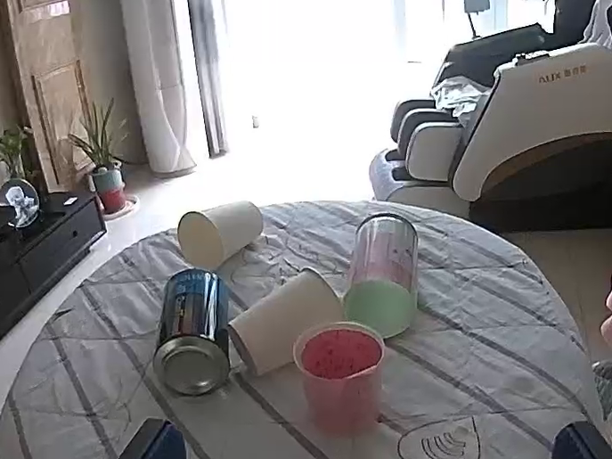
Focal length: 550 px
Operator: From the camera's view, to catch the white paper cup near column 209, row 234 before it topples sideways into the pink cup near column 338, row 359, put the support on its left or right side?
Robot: right
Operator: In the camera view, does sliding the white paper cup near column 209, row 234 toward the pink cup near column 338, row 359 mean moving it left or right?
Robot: right
